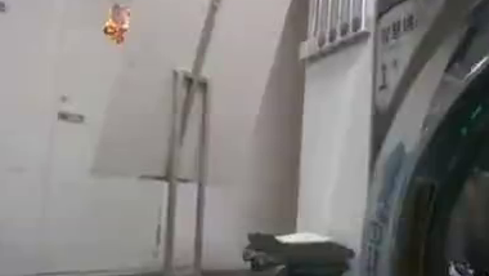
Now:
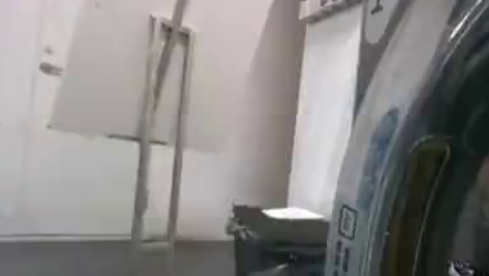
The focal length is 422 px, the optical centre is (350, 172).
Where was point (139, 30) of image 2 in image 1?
[164, 83]
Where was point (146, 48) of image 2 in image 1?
[170, 98]
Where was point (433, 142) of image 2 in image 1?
[427, 178]
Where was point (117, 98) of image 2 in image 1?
[147, 144]
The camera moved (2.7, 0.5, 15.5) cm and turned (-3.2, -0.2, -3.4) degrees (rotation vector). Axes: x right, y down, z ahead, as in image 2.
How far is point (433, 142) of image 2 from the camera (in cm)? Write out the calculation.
Match in image 1: (427, 178)
Lens distortion: small
Corrected for the turn = (427, 178) rotated by (3.2, 0.2, 3.4) degrees = (429, 159)
Parallax in y = 159 - 142 = 17 px
Pixels from centre = 159 - 172 = -13 px
Depth = (focal length * move down - pixels from centre * move ahead) / parallax = (422 * 0.5 - (-13) * 15.5) / 17 = (211 - (-201.5)) / 17 = 412.5 / 17 = 24.3 cm
